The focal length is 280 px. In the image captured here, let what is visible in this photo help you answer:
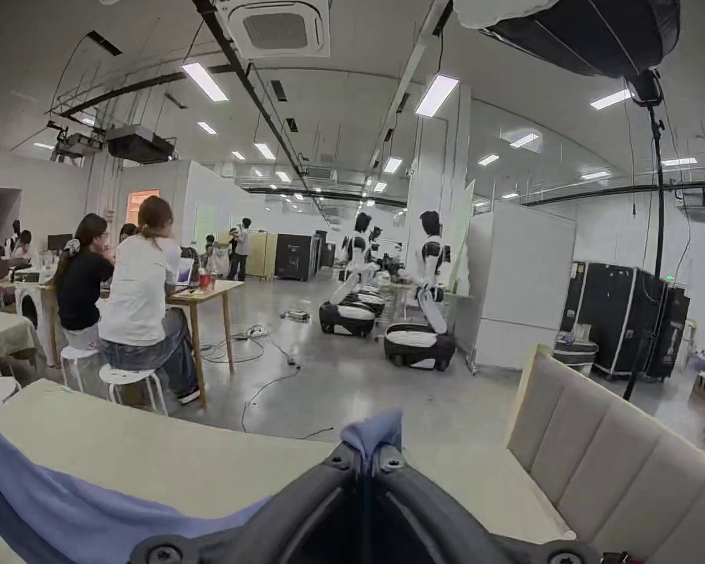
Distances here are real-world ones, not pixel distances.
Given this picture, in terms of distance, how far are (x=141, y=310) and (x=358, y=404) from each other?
4.900 ft

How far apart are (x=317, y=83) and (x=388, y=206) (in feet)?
12.01

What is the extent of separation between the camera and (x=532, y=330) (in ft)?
8.30

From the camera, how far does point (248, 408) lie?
1.64 metres

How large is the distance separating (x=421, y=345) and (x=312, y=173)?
668.2 cm

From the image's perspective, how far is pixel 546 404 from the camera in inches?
24.51

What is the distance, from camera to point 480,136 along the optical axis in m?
5.99

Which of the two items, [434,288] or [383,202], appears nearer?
[434,288]

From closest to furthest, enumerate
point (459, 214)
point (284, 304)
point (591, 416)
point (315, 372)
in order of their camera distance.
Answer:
point (591, 416)
point (315, 372)
point (459, 214)
point (284, 304)

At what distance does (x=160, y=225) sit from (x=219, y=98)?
375.7 cm

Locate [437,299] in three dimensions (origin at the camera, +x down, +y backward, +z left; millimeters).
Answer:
(162, -2709, -836)

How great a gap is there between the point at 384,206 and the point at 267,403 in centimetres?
654.2

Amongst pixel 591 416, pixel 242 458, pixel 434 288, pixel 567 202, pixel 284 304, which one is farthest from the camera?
pixel 567 202

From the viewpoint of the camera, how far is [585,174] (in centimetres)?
586.4

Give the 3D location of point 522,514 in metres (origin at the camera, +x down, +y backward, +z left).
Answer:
(0.567, -0.447, -0.422)

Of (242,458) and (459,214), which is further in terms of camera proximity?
(459,214)

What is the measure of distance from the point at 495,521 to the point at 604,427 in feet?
1.13

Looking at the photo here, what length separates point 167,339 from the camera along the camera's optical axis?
119.8cm

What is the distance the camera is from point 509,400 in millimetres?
2020

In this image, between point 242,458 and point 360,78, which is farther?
point 360,78

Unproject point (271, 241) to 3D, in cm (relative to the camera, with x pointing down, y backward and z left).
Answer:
(-106.4, -711.2, 207.6)

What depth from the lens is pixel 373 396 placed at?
78.80 inches

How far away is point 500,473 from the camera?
618 millimetres
